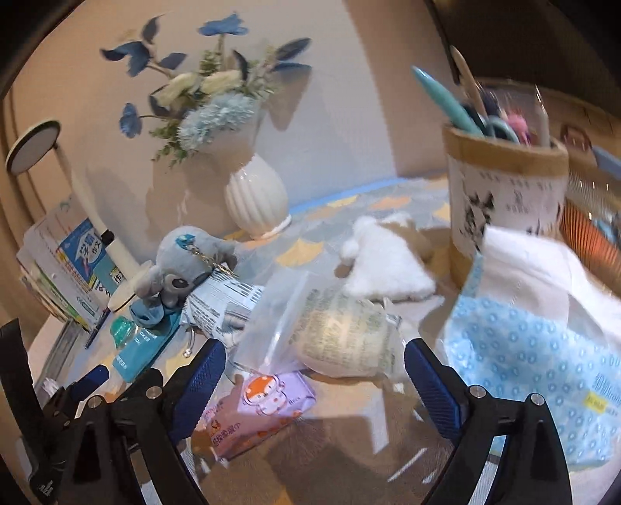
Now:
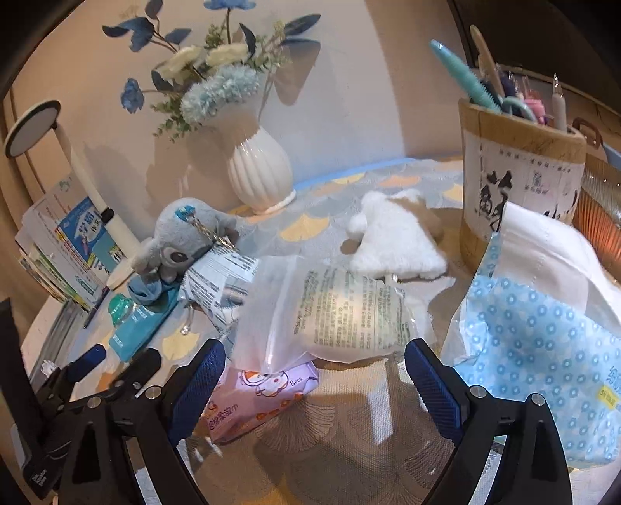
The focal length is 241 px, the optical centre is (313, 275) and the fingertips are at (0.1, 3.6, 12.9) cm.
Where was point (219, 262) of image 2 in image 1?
[219, 289]
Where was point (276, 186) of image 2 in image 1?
[272, 212]
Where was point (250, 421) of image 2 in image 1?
[252, 439]
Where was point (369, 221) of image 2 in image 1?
[360, 246]
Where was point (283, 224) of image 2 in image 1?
[279, 250]
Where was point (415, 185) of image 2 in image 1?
[406, 207]
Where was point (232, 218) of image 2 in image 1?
[230, 244]
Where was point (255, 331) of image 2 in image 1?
[255, 351]
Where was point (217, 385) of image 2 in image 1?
[220, 403]
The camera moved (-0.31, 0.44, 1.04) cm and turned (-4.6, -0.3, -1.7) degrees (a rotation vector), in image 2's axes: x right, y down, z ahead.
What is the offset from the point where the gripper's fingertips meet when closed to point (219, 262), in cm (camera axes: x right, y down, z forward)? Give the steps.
In image 1: (219, 289)
Lens distortion: small
Without the rotation = (219, 289) rotated by (4.6, 0.3, 1.7) degrees = (220, 267)
Disparity in y = 267 - 262 = 5 px, too small to triangulate
Depth by eye ≈ 20.0 cm
Right of the camera ≈ -8.3 cm
Down from the camera ≈ -1.1 cm
Offset = (right, down, depth) - fingertips = (-8.3, -1.1, 20.0) - (0.1, 3.6, 12.9) = (-8.4, -4.7, 7.1) cm
Between the fingers? no
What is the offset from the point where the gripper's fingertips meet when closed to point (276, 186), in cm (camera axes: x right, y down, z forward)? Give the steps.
In image 1: (272, 212)
Lens distortion: small
Without the rotation = (272, 212) rotated by (4.6, 0.3, 1.7) degrees = (275, 190)
Disparity in y = 190 - 186 = 4 px, too small to triangulate
Depth by eye ≈ 31.2 cm
Right of the camera ≈ -5.0 cm
Down from the camera ≈ -12.2 cm
Offset = (right, down, depth) - fingertips = (-5.0, -12.2, 31.2) - (0.1, 3.6, 12.9) = (-5.1, -15.8, 18.3) cm
Between the fingers? no
